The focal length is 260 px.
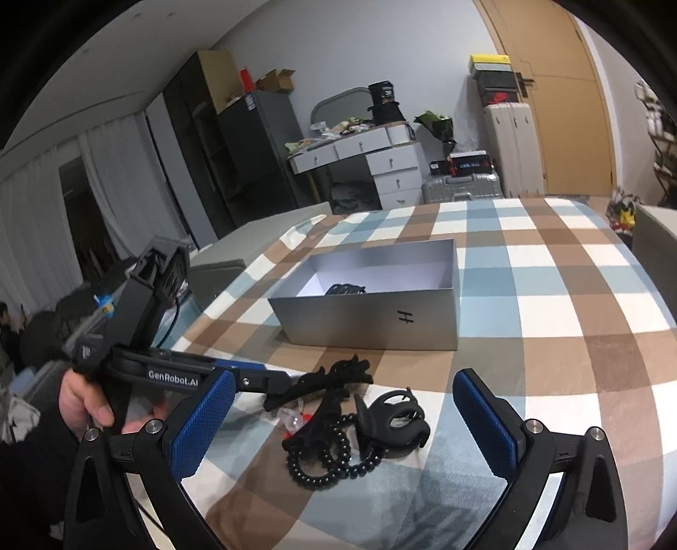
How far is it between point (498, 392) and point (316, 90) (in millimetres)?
2526

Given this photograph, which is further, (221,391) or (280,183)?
(280,183)

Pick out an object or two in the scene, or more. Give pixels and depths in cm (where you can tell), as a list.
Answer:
- coiled hair tie (326,466)
- open grey box (368,322): 22.8 cm

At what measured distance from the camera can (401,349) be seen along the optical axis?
0.763 ft

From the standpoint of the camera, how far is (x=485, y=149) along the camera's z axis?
160.7cm

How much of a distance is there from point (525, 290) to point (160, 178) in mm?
3699

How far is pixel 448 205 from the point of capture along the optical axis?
546 mm

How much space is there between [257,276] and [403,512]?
0.490 m

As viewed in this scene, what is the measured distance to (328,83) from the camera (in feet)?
5.659

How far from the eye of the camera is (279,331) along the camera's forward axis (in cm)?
32.5

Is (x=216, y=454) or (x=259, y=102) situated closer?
(x=216, y=454)

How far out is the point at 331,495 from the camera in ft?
0.442

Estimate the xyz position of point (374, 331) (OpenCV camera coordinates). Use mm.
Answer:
(26, 34, 232)

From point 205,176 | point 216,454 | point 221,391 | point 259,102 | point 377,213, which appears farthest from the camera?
point 205,176

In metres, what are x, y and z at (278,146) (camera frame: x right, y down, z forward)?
(-0.547, -1.200, 1.827)

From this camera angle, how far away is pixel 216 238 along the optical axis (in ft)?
9.147

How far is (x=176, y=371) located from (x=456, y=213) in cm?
53.8

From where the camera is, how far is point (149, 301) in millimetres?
144
